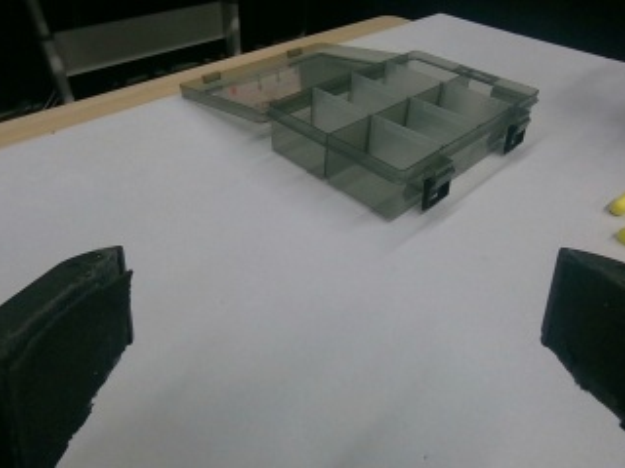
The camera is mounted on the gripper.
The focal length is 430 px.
<question>How big is the depth gap between pixel 114,47 and pixel 340,410 in centimetres? Reply in plain English.</question>
<answer>Something like 136.5 cm.</answer>
<question>Estimate, in the real 3D scene, the distance from pixel 270,316 to pixel 241,244. In centimetres, please. Reply in plain English.</question>
<answer>6.0 cm or so.</answer>
<question>Measure pixel 432,112 to pixel 395,119, straight line. In centimetres, please. Reply in plain English.</question>
<answer>roughly 2.9 cm</answer>
<question>depth of pixel 395,119
In centimetres, please. Reply in plain English.</question>
<answer>Its depth is about 34.5 cm.</answer>
<question>pixel 270,316 further than 40 cm from cam
(yes/no)</question>
<answer>no</answer>
<question>How far back from the lens is pixel 241,244 in centimetres? Reply in plain English.</question>
<answer>Roughly 27.2 cm from the viewpoint.</answer>
<question>Looking at this photo, what's the depth of pixel 192,402 in centimetres? Reply in plain English.</question>
<answer>That's 19.5 cm.</answer>
